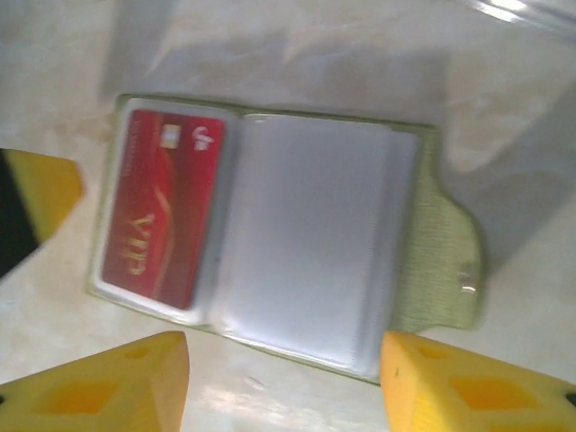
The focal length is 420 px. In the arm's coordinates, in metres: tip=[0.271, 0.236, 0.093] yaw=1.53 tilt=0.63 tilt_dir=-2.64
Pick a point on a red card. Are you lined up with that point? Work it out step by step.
Red card: pixel (171, 153)
Spot straight below the gripper: (350, 300)
Error right in the picture ≈ -0.081 m
Error up in the picture ≈ 0.063 m
Picture right, in the arm's axes = (cos(yaw), sin(yaw)) = (cos(1.53), sin(1.53)) = (0.041, 0.999)
Picture up, in the arm's axes = (-sin(yaw), cos(yaw)) = (-0.999, 0.041)
Move = error right × picture right + error up × picture up = -0.081 × (0.041, 0.999) + 0.063 × (-0.999, 0.041) = (-0.066, -0.078) m
New position = tip + move = (0.271, 0.236) + (-0.066, -0.078) = (0.205, 0.158) m
Length of the move = √((-0.066)² + (-0.078)²) = 0.102 m
Lined up (within 0.02 m)? 0.102 ≥ 0.02, so no
